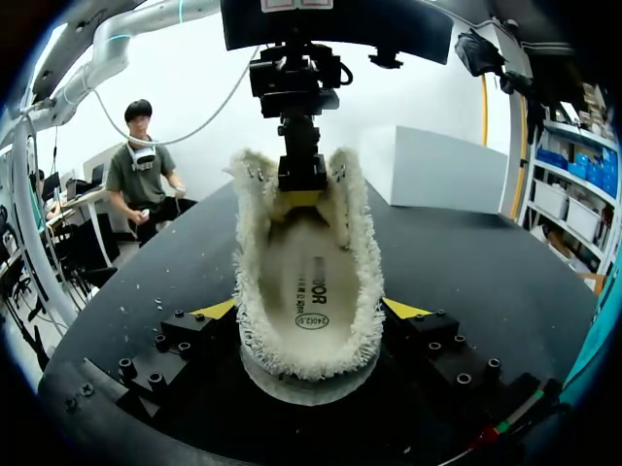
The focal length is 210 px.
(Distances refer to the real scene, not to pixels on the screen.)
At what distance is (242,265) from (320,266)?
6.0cm

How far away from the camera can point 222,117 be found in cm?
131.0

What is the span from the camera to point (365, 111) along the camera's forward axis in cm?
131.5

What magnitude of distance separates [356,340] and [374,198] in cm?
33.9

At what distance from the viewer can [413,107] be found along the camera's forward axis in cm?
126.4

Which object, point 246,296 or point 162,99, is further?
point 162,99

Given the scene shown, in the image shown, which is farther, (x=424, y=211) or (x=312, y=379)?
(x=424, y=211)

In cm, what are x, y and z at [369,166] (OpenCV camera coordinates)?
(15.0, -16.6, 50.2)

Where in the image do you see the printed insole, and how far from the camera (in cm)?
(311, 277), 13.1 cm

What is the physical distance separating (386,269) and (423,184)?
227 mm

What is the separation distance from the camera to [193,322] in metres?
0.07

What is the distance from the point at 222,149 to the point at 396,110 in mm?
1398

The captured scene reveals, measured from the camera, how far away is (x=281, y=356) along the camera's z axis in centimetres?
6.7

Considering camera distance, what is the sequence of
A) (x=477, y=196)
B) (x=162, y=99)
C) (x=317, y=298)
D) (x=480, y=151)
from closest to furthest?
(x=317, y=298) < (x=480, y=151) < (x=477, y=196) < (x=162, y=99)

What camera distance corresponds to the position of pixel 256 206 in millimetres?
123

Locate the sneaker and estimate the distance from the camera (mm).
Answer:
(364,282), 93 mm

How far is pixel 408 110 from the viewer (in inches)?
50.43

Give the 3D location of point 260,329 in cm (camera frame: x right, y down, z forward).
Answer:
(-2.0, 4.0, 7.3)

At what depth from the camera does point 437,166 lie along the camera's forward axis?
30.3 centimetres
